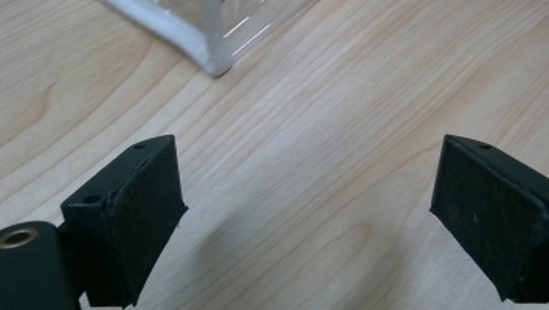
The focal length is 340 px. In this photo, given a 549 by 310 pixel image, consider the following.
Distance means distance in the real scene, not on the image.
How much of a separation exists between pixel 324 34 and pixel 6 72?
0.464ft

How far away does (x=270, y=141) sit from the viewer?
13.1 cm

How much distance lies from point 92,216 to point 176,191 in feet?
0.109

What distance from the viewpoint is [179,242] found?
11.3 cm

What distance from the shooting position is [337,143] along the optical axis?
0.427ft

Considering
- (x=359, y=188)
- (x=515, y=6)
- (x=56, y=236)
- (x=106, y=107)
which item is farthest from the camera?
(x=515, y=6)

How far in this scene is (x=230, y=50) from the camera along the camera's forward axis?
0.153m

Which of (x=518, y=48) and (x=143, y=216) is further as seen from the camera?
(x=518, y=48)

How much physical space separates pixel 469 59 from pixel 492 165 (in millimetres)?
93

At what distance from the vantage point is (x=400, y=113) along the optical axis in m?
0.136

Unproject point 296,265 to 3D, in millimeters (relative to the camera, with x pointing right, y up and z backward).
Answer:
(7, -36, -109)

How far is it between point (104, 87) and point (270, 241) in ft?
0.318

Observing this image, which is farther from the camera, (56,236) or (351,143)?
(351,143)

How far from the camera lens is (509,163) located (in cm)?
7.7

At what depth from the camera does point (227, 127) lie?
5.30 inches

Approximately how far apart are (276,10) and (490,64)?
10.2cm

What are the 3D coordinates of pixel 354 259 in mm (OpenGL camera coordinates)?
(26, -35, -109)

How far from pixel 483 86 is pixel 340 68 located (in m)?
0.062

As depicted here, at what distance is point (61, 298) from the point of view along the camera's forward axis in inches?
2.08

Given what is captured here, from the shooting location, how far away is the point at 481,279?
4.10 inches

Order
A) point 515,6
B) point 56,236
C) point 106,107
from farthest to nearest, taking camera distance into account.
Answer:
point 515,6 > point 106,107 > point 56,236

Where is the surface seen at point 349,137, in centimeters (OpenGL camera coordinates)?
(3.0, 0.7, -13.1)

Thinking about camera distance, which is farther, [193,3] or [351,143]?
[193,3]
